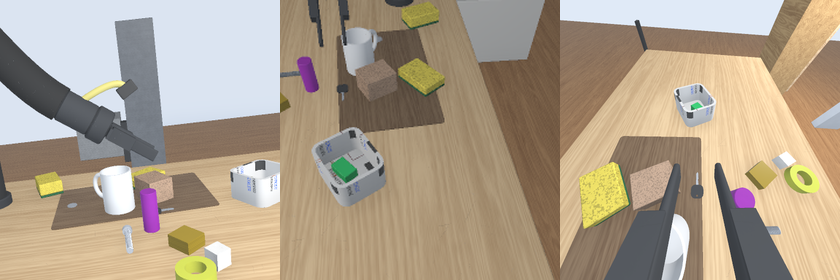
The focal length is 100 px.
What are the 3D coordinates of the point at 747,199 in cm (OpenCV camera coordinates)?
(6.9, 8.7, 15.4)

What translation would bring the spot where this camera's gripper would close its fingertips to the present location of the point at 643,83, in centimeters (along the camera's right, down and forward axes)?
(-22.5, -26.3, 30.0)

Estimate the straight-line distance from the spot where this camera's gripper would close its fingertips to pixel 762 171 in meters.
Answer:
0.183

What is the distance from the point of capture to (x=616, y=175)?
212mm

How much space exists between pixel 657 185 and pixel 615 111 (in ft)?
1.003

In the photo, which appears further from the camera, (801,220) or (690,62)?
(690,62)

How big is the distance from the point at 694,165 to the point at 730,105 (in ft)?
0.836

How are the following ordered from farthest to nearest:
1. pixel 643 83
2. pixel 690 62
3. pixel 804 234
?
pixel 690 62
pixel 643 83
pixel 804 234

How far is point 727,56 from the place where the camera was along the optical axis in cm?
58.7

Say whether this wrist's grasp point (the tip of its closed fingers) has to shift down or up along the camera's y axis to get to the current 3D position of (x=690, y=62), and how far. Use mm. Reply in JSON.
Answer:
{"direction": "up", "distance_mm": 427}

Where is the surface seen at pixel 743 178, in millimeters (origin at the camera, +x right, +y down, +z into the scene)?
(103, 90, 246)

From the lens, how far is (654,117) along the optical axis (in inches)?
13.03

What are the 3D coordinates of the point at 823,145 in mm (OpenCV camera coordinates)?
(1418, 66, 1206)

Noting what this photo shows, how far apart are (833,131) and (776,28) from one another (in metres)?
1.427

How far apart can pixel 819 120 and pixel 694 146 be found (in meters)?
1.814

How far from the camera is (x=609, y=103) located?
0.355 m

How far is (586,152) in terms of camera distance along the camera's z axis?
0.863 ft

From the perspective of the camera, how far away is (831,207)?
22.2cm

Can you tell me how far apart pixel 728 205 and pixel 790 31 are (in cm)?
166.8

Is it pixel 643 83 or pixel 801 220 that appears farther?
pixel 643 83

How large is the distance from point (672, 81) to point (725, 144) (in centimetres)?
34.6

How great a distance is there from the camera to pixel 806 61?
1162mm

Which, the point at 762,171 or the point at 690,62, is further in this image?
the point at 690,62

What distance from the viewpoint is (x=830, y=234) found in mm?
199

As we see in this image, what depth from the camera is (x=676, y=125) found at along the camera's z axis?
0.318 meters

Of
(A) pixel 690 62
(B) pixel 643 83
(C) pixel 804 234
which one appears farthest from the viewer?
(A) pixel 690 62

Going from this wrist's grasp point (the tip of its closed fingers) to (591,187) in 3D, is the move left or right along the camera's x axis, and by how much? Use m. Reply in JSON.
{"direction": "left", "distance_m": 0.203}
